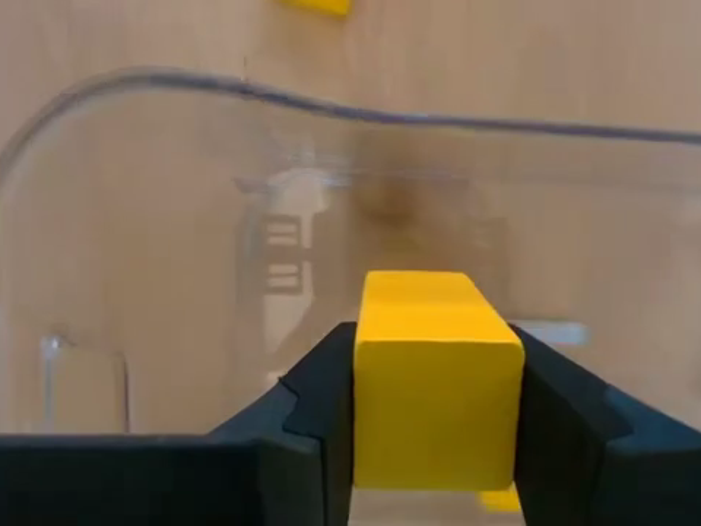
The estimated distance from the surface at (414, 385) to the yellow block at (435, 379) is 0.4 centimeters.
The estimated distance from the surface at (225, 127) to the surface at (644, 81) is 18.6 centimeters.
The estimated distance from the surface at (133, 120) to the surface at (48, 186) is 4.2 centimeters.
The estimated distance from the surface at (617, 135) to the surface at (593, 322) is 8.6 centimeters.
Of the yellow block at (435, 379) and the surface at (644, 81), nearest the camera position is the yellow block at (435, 379).
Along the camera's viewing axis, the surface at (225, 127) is 19.7 centimeters out.
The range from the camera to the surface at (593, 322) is 21.0 centimeters.
